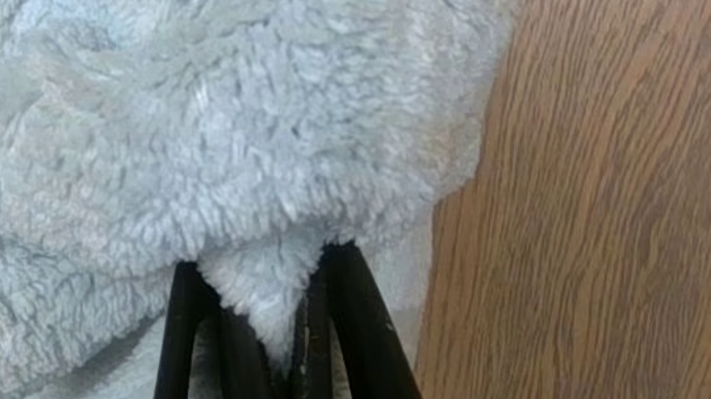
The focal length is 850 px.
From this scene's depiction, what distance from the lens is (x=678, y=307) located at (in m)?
0.504

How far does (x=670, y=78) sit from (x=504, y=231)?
4.28 inches

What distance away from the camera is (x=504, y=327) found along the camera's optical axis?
0.489 metres

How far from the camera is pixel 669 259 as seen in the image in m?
0.492

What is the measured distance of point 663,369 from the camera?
516 mm

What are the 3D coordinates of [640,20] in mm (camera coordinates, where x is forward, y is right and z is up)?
(443, 133, 85)

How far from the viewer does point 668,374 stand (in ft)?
1.702

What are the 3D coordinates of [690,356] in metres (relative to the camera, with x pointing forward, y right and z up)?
(0.517, 0.189, -0.092)

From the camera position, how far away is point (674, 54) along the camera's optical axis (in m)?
0.453

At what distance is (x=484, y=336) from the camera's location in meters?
0.489

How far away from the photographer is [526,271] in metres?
0.480

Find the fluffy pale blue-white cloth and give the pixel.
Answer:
(142,62)
